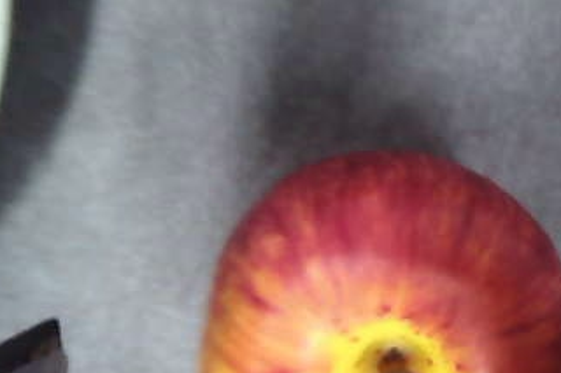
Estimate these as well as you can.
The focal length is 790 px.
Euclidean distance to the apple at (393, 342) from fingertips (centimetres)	1.2
